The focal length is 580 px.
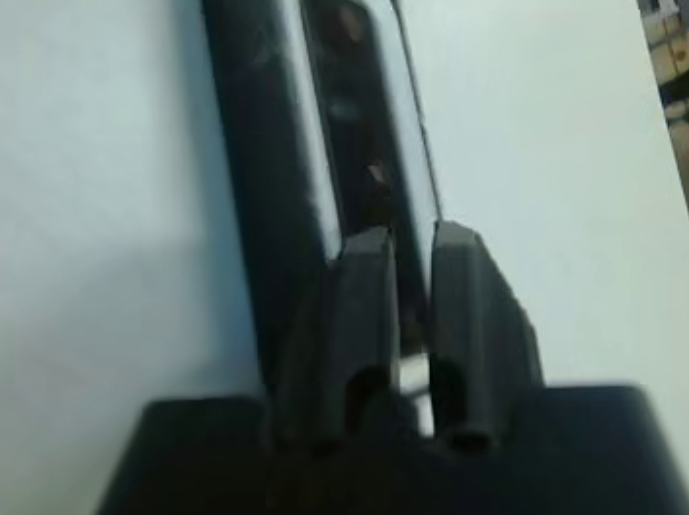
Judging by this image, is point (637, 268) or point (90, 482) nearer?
point (90, 482)

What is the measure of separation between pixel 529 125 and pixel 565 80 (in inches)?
3.43

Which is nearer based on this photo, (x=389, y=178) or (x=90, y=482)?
(x=90, y=482)

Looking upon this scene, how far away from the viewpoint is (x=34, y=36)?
101mm

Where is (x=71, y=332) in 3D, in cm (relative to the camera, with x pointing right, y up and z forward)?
(-4.2, -1.2, 9.5)

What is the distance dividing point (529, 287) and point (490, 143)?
62mm

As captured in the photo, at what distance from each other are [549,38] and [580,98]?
1.89 inches

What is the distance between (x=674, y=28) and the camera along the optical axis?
95.79 inches

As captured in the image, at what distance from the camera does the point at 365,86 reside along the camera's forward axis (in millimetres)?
133

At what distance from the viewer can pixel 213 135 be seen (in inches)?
4.87

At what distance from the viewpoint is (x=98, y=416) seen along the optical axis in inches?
3.72

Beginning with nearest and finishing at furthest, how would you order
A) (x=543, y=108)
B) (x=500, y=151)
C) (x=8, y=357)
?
(x=8, y=357) → (x=500, y=151) → (x=543, y=108)

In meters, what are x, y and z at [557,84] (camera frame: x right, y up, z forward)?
(0.123, 0.100, 0.325)

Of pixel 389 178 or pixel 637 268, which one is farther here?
pixel 637 268

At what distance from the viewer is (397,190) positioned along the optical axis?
134 millimetres

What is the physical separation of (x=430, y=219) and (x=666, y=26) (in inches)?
114.96

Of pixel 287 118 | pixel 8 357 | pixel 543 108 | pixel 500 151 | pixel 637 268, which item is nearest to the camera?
pixel 8 357

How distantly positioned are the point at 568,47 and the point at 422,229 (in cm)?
29.0

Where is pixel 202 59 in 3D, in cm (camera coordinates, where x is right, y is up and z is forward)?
(-3.0, 4.2, 12.6)

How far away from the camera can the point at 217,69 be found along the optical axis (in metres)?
0.13

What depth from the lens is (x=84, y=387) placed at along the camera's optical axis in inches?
3.70

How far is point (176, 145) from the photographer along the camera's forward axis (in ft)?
0.38

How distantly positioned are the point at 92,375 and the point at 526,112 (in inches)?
9.34
